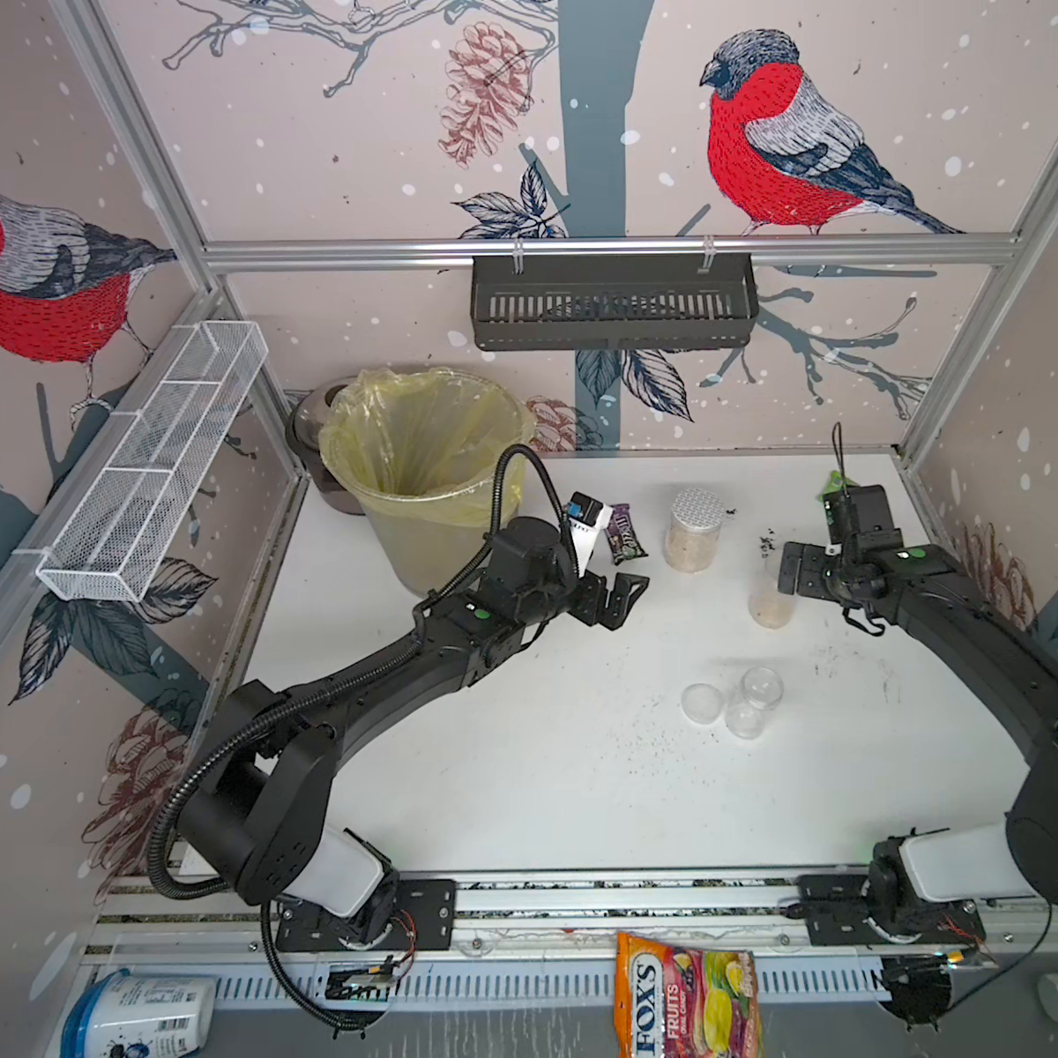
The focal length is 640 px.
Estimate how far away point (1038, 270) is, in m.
0.94
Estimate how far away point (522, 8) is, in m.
0.76
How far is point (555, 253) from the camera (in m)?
0.95
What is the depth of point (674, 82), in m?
0.82
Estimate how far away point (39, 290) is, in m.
0.70
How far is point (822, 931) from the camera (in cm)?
73.4
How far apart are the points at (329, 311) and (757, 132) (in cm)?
69.9
